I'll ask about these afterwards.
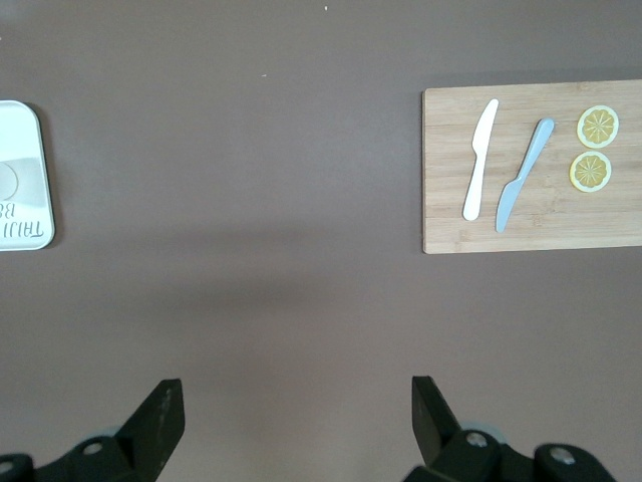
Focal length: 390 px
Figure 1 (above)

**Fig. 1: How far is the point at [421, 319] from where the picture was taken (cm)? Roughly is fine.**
61 cm or so.

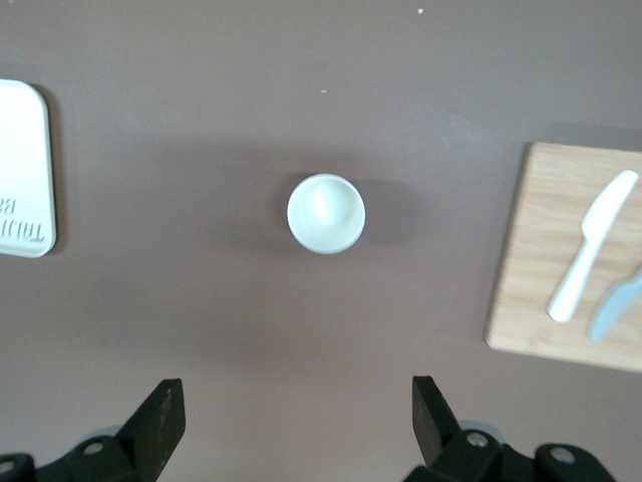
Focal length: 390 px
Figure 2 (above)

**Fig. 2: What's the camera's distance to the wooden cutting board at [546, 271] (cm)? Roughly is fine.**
43 cm.

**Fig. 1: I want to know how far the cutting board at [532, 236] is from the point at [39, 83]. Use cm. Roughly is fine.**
I get 76 cm.

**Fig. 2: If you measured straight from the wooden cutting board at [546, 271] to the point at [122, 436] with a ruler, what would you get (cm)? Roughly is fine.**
I'd say 44 cm.

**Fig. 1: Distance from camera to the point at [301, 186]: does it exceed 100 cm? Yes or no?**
no

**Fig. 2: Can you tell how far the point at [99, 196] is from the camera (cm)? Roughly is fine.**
Maybe 49 cm.

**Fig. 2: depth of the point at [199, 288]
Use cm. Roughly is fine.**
About 50 cm.

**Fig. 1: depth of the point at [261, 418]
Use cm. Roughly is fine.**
The point at [261, 418] sits about 64 cm away.

